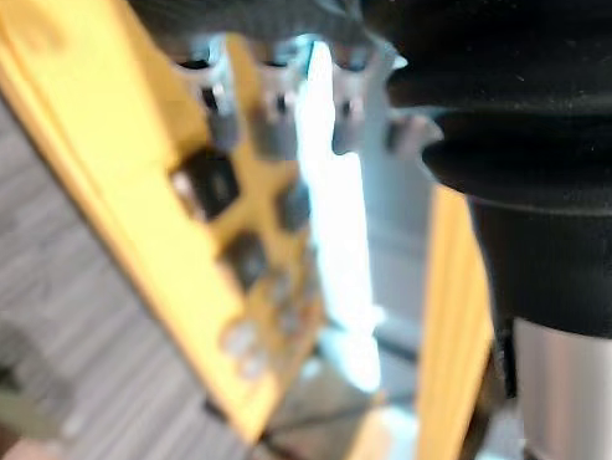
Q1. Depth reading at the spot at pixel (162, 122)?
A1. Approximately 59.8 cm

Q2. How far apart are the spot at pixel (159, 402) and the spot at pixel (117, 280) in real space, point to point?
A2. Approximately 43.8 cm

Q3. which of the spot at pixel (126, 62) and the spot at pixel (112, 415) does the camera see from farther away
A3. The spot at pixel (112, 415)

Q4. camera to the spot at pixel (117, 280) distance pls
A4. Approximately 84.2 cm

Q5. the depth at the spot at pixel (93, 141)?
A5. Approximately 51.4 cm

Q6. From the camera's point of view, is the spot at pixel (30, 190) more than 30 cm away?
A6. Yes

Q7. From this vantage point, how far off is the spot at pixel (159, 402)?
A7. Approximately 106.5 cm

